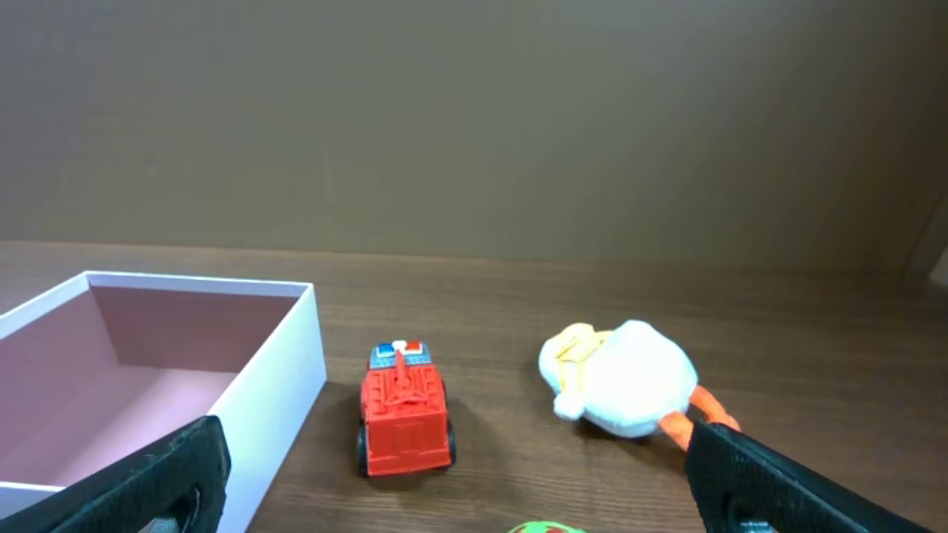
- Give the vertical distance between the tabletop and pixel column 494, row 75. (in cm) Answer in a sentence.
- Its height is 22.5 centimetres.
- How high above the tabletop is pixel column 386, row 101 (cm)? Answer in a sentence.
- It's 19.5 centimetres up.
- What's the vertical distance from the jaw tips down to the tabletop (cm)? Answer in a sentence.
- I'd estimate 18.9 centimetres.
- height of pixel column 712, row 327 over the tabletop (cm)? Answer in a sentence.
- It's 0.0 centimetres up.
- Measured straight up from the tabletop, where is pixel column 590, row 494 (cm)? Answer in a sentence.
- It's 0.0 centimetres up.
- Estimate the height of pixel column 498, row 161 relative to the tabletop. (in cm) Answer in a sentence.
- Its height is 13.0 centimetres.
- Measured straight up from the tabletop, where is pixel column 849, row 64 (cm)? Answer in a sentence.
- Its height is 24.6 centimetres.
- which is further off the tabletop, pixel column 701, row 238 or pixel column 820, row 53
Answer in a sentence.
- It's pixel column 820, row 53.
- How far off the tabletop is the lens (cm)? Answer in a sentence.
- It's 26.1 centimetres up.
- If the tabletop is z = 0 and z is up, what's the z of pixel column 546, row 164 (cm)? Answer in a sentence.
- It's 12.7 centimetres up.
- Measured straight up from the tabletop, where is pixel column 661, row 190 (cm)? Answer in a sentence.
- Its height is 10.1 centimetres.
